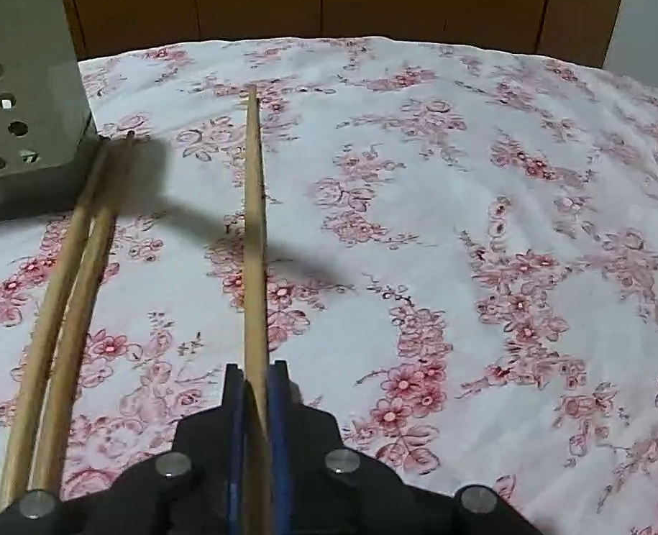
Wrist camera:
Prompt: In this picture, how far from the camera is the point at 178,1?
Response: 111.2 cm

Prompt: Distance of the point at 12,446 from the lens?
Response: 10.5 cm

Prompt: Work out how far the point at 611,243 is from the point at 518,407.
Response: 11.4 cm

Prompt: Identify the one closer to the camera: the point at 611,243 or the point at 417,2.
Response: the point at 611,243

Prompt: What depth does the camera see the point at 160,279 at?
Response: 15.7 cm

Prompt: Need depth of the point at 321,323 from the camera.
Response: 15.1 cm

